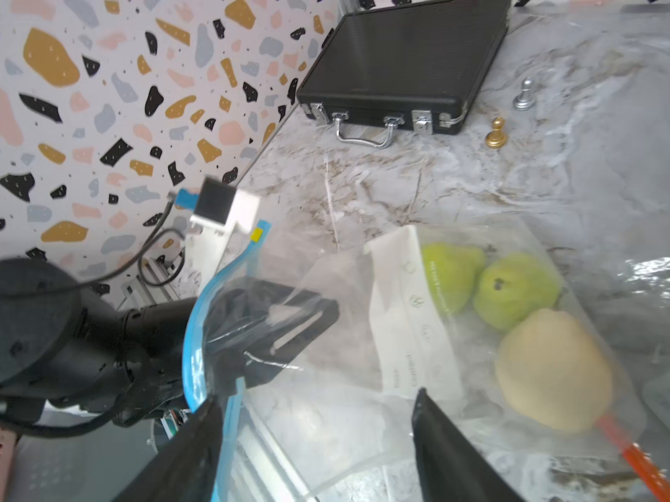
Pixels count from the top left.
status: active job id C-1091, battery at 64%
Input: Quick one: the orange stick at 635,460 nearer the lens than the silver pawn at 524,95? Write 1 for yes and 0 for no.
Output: 1
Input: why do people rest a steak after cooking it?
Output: resting lets the juices settle back into the meat so fewer run out when you cut it.
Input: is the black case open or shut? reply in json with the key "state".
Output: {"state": "shut"}
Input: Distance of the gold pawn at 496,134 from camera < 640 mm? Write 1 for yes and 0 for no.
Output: 1
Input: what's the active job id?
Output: the active job id is C-1091.
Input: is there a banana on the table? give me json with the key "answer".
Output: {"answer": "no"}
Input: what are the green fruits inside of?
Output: the green fruits are in a clear plastic bag.
